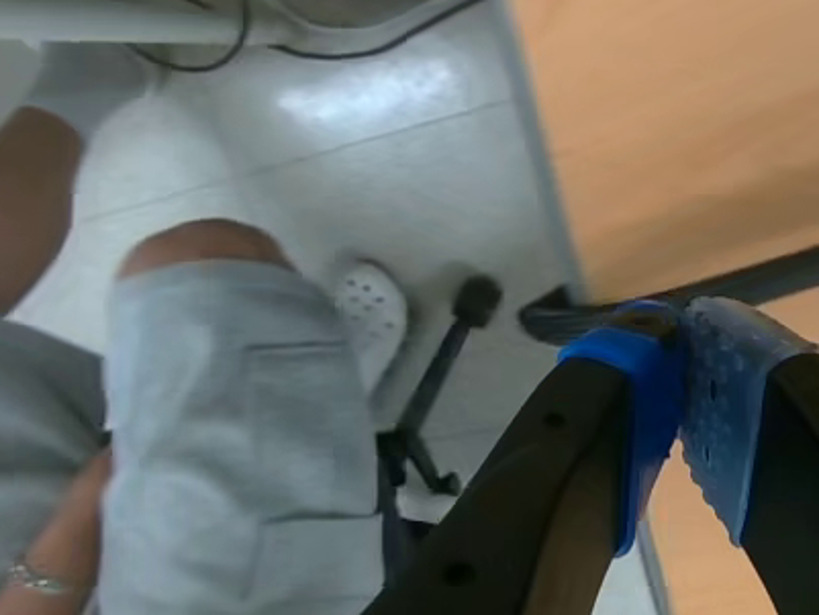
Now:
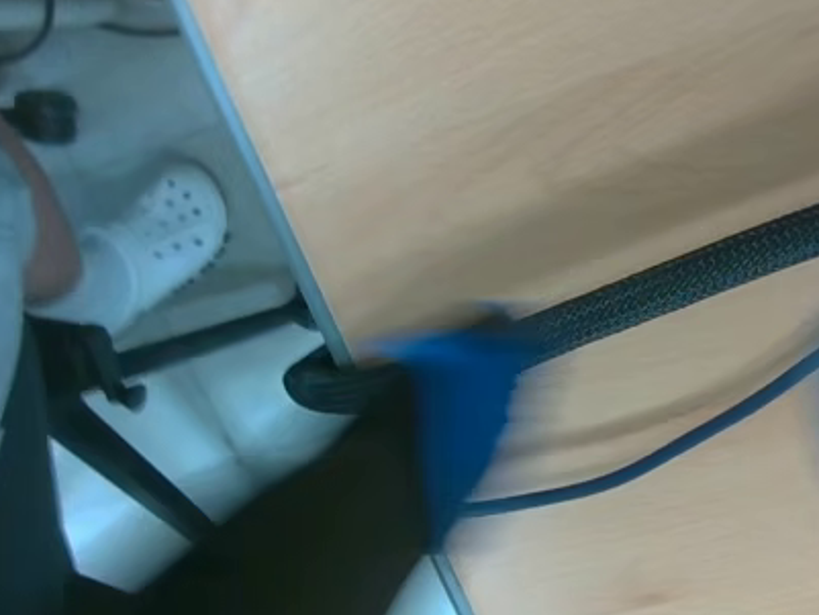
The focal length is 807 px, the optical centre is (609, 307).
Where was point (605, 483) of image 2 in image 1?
hidden
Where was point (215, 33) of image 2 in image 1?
[527, 35]
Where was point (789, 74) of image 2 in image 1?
out of view
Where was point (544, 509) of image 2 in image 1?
hidden
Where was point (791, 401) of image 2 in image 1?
out of view
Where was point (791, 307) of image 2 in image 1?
out of view
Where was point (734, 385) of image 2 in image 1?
out of view
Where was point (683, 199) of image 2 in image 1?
out of view
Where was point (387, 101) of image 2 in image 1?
[650, 94]
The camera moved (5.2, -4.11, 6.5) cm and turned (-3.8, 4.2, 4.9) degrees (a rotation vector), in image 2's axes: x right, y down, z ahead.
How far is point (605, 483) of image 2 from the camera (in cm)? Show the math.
Match in image 1: hidden, so can't triangulate
Depth by eye ≈ 28.4 cm
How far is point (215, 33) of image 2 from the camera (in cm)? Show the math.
Match in image 1: (527, 35)
Lens distortion: small
With the camera's turn undone = (527, 35) rotated by (3.8, -4.2, -4.9) degrees = (438, -19)
Parallax in x = 438 - 215 = 223 px
Pixels from centre = 438 - 609 = -171 px
Depth = (focal length · move right - pixels from centre · move ahead) / parallax = (807 · 5.2 - (-171) · 6.5) / 223 = (4196.4 - (-1111.5)) / 223 = 5307.9 / 223 = 23.8 cm
